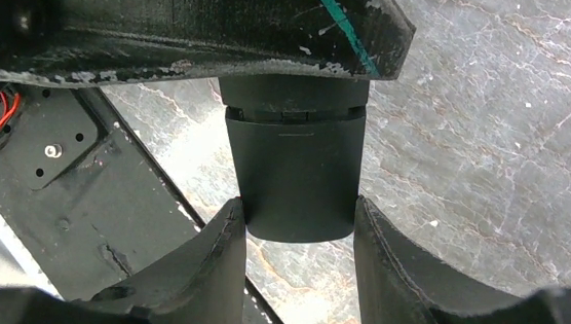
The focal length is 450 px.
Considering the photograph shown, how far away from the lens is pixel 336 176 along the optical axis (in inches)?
5.31

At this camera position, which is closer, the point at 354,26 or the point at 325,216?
the point at 354,26

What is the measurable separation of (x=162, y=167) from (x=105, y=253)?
0.075 meters

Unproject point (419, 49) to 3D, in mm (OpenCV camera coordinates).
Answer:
(88, -73, 285)

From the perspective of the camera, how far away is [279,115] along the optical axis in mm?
118

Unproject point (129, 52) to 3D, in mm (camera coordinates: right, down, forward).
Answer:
(-29, -21, 85)

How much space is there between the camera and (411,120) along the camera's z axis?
289 mm

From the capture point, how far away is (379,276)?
9.0 cm

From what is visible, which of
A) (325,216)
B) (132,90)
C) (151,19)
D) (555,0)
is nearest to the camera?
(151,19)

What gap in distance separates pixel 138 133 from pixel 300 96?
23.3cm

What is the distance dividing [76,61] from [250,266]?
0.816ft

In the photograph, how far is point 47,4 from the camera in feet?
0.267

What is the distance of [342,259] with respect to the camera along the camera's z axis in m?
0.301

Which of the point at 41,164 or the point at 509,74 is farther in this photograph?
the point at 41,164

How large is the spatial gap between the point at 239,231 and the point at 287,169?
0.022 metres

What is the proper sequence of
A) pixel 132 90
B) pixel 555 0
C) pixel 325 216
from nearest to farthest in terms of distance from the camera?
1. pixel 325 216
2. pixel 555 0
3. pixel 132 90

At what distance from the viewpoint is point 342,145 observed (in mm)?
128

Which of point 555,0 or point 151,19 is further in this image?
point 555,0

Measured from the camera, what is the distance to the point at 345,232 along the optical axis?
15.3cm

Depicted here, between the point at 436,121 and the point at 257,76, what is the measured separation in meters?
0.205

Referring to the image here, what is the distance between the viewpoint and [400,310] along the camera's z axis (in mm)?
71

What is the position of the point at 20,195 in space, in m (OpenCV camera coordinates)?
(-0.194, 0.025, 0.334)

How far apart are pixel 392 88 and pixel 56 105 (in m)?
0.234
